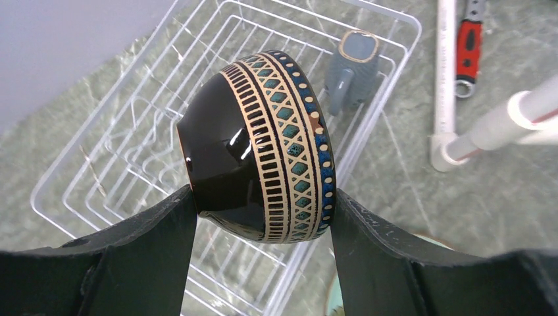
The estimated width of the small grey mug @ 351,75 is 6.0 centimeters.
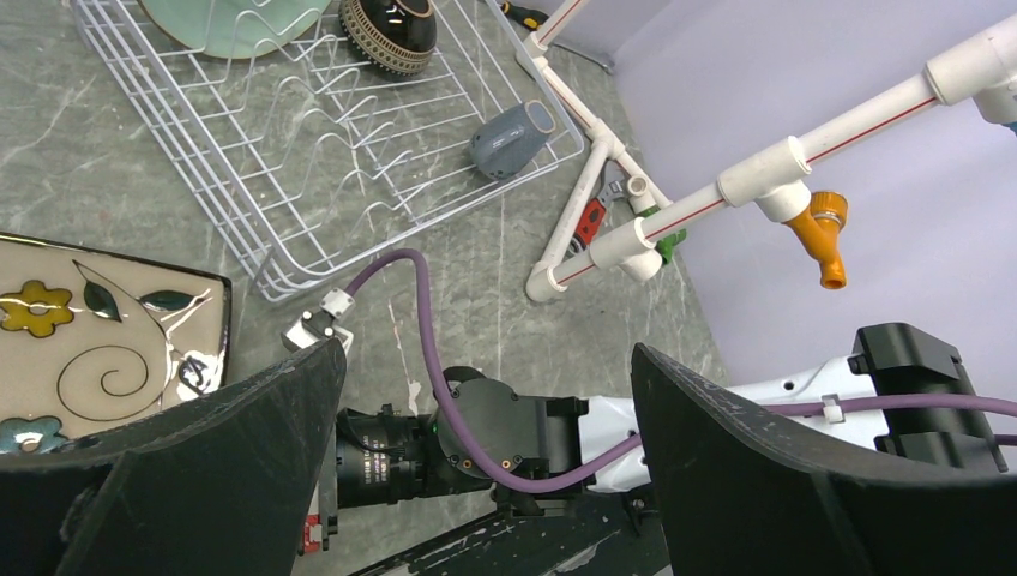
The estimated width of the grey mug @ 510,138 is 6.2 centimeters.
